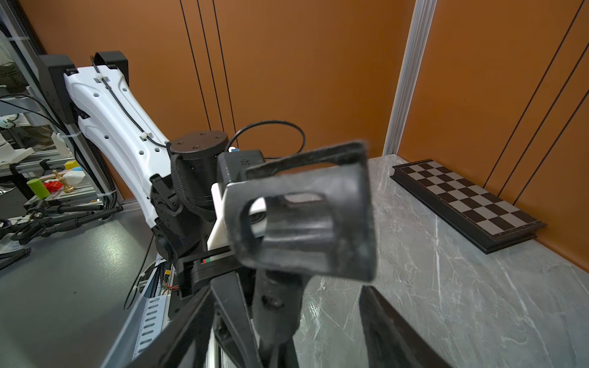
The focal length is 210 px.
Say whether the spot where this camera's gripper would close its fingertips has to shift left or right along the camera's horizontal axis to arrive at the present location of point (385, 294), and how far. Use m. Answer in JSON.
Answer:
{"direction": "right", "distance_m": 0.183}

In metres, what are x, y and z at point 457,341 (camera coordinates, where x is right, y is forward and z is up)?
(0.268, 0.326, -0.238)

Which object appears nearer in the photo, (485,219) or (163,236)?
(163,236)

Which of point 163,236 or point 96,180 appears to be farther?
point 96,180

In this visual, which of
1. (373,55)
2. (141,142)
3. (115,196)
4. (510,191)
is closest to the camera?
(141,142)

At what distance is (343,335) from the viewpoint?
0.34 metres

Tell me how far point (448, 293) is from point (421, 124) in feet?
1.79

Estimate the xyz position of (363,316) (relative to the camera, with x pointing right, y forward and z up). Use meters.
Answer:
(0.034, 0.093, -0.057)

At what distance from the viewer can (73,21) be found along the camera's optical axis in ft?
1.43

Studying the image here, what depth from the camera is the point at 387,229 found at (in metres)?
0.52

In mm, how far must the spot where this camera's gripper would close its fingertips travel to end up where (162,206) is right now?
226

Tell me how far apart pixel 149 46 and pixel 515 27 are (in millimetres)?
846

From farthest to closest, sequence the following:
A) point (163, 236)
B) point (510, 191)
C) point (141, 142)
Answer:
point (510, 191) → point (163, 236) → point (141, 142)

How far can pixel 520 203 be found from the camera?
514 millimetres

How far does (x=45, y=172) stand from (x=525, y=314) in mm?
1460

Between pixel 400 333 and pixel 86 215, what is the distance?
0.78m

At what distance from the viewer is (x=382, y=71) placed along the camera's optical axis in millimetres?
704

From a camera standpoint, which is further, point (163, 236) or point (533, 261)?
point (533, 261)

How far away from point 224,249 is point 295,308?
0.290ft

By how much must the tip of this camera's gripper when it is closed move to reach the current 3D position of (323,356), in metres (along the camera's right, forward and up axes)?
(0.053, 0.221, -0.202)

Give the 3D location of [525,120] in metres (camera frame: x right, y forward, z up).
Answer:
(0.549, 0.477, 0.129)

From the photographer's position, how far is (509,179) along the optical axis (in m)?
0.53

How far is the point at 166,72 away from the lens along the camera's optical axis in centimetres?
52.9

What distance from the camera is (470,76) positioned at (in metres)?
0.56

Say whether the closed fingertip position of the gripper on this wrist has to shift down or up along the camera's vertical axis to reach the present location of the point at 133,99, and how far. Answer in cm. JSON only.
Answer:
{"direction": "up", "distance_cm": 15.6}

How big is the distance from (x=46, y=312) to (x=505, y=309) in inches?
32.64

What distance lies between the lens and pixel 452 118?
628mm
